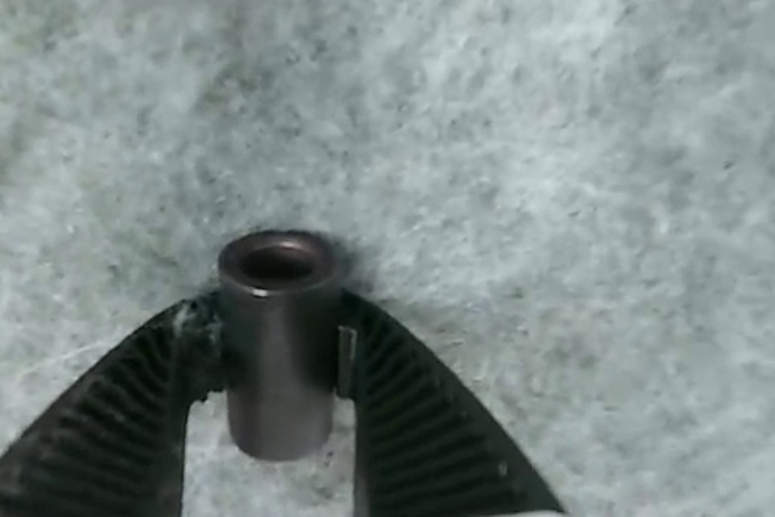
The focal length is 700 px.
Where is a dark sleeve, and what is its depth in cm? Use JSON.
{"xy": [276, 332], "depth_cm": 10.3}
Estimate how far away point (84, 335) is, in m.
0.118
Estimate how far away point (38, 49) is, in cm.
9.6
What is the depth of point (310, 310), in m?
0.103
